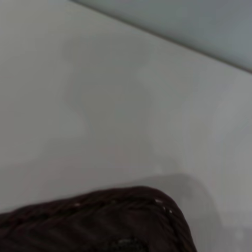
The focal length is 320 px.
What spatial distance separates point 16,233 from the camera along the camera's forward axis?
0.315 m

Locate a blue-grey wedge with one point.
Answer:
(220, 26)

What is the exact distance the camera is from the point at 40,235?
1.038 ft

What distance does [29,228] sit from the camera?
1.039 ft

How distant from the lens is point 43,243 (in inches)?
12.39

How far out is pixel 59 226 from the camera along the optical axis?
0.321m
